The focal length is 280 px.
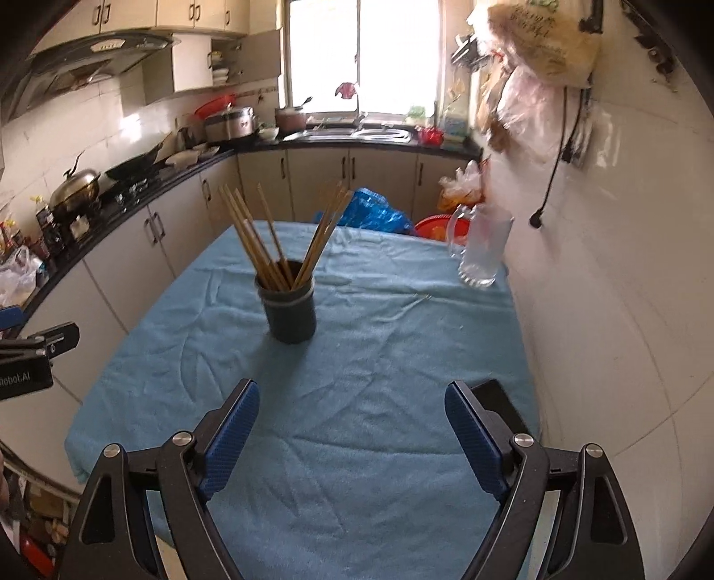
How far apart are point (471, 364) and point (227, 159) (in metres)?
1.650

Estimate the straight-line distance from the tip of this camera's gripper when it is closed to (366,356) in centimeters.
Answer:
26.6

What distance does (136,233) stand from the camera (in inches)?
33.93

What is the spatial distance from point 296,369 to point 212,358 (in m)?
0.137

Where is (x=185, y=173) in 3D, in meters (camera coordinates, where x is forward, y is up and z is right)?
(1.062, 0.672, -0.829)

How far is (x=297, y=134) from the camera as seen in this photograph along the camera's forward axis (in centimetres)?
152.5

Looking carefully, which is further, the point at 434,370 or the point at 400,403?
the point at 434,370

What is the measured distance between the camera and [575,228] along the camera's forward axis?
411mm

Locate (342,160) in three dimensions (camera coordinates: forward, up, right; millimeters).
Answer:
(1352, 811, -53)

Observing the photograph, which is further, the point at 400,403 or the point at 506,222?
the point at 506,222

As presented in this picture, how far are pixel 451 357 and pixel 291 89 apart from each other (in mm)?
2186

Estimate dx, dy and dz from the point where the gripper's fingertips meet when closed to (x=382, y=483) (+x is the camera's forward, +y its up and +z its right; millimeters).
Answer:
(133, -160, 33)

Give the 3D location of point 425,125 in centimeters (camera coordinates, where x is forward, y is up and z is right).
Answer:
(153.2, 125.8, 50.4)

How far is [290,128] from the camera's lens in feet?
5.026

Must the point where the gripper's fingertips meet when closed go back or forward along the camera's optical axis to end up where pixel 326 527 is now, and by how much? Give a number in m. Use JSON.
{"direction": "forward", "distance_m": 0.093}

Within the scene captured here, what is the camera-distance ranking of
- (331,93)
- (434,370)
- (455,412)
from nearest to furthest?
(455,412) → (434,370) → (331,93)

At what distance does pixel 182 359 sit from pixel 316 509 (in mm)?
302

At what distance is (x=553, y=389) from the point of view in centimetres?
44.2

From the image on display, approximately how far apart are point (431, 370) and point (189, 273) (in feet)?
1.732

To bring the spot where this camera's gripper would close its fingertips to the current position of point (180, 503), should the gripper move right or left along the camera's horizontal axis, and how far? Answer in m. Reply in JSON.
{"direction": "left", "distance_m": 0.047}

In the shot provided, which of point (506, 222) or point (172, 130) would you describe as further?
point (172, 130)

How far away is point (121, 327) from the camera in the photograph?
2.794 feet

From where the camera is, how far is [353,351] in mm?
398

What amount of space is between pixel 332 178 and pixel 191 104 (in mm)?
1327

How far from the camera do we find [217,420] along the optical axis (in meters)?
0.087

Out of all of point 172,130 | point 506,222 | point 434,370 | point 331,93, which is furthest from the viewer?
point 331,93

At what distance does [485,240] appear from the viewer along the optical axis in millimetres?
448
